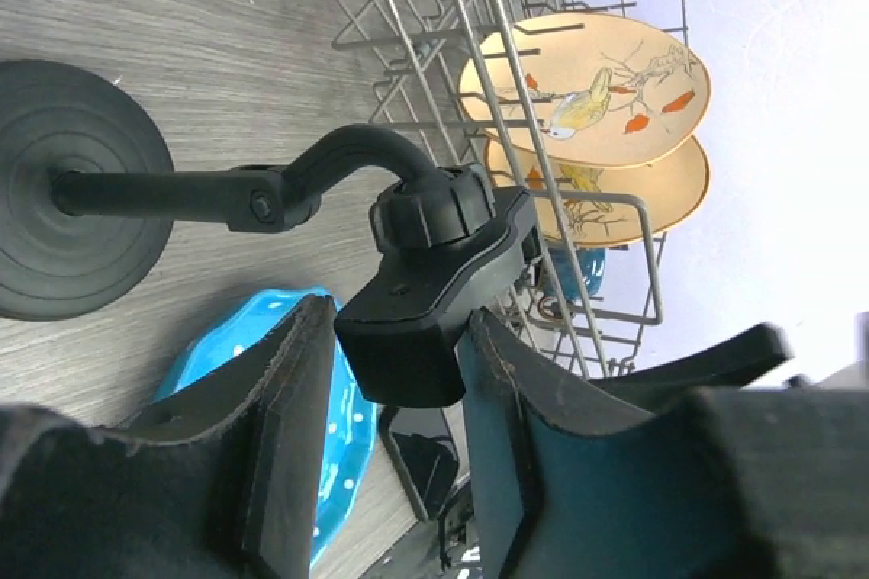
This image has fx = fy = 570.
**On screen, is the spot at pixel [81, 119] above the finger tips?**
Yes.

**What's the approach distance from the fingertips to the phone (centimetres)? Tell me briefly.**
10.8 cm along the approach axis.

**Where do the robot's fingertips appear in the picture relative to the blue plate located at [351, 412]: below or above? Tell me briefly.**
In the picture, the robot's fingertips are above the blue plate located at [351, 412].

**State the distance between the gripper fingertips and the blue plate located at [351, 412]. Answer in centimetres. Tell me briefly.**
30.0 cm in a straight line.

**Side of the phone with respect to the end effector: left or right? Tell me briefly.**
Easy: right.

